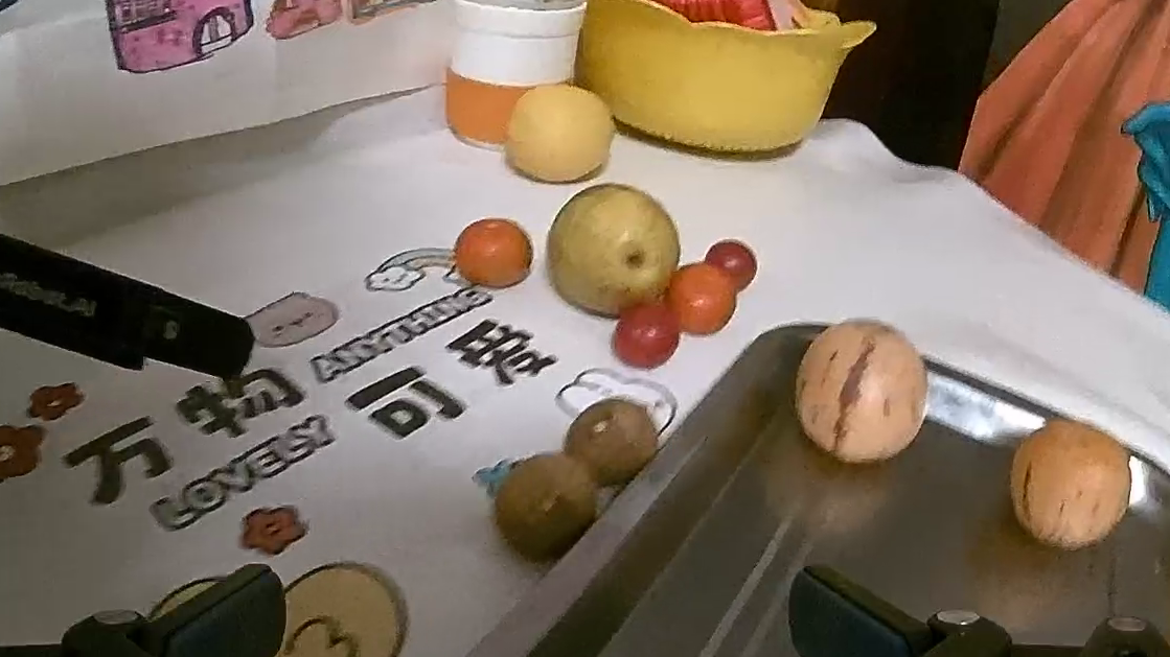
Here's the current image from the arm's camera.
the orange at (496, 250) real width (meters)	0.033
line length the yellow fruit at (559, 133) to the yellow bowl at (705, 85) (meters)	0.106
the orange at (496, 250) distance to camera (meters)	0.325
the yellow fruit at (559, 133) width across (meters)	0.057
